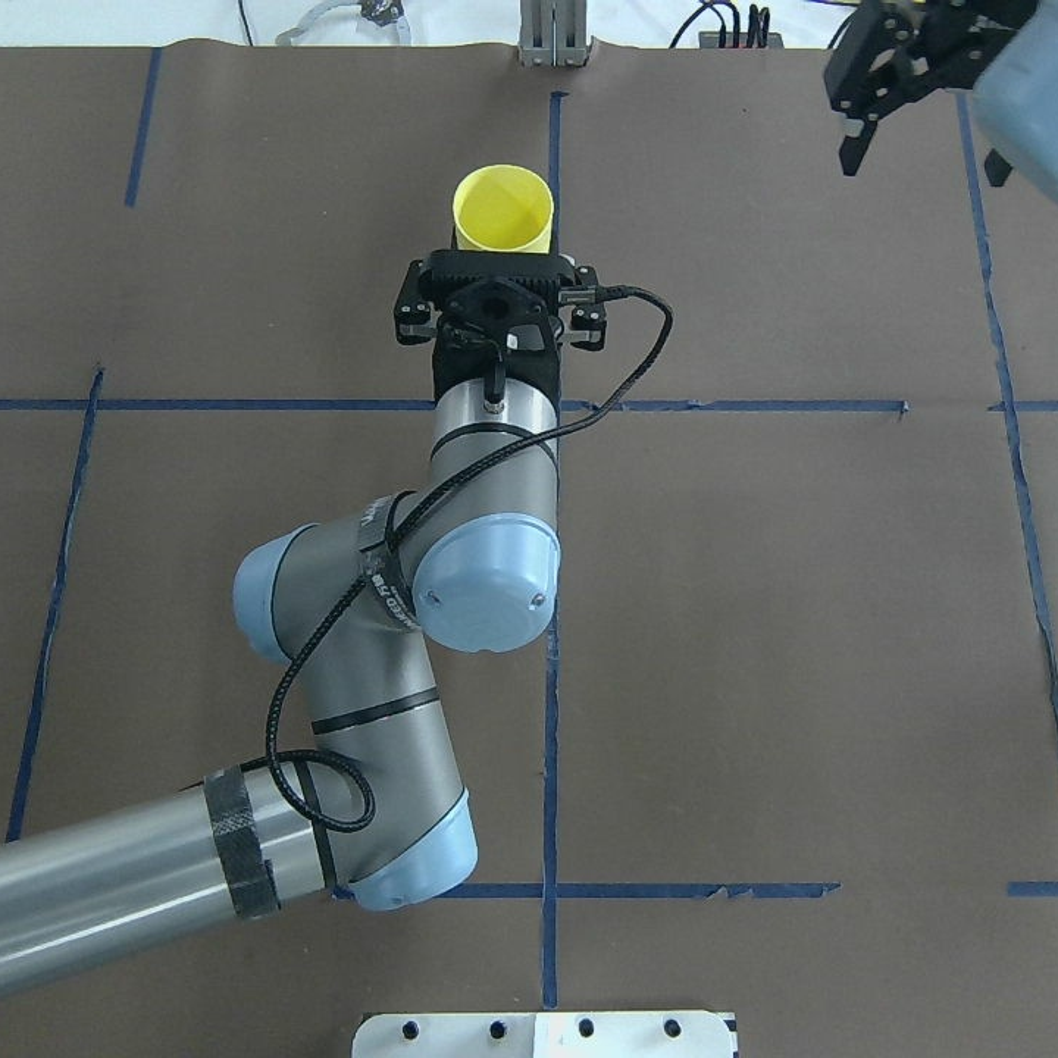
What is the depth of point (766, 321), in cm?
93.1
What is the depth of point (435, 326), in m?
0.678
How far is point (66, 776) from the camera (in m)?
0.784
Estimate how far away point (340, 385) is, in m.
0.901
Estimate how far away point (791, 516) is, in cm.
86.2
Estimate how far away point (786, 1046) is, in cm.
71.9
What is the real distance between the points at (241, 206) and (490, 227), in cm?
35.5
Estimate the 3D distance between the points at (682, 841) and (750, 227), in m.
0.562
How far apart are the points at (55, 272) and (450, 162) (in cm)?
37.7
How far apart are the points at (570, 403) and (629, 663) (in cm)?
23.5
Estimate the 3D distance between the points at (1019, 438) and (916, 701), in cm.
25.6
